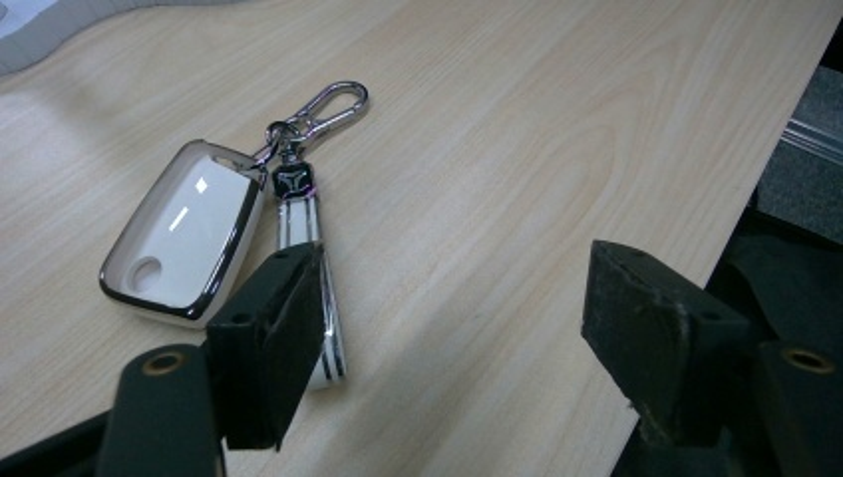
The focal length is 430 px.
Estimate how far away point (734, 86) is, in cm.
20.8
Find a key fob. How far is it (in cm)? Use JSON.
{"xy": [168, 273], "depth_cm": 14.2}
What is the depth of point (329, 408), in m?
0.134
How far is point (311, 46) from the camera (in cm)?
21.7
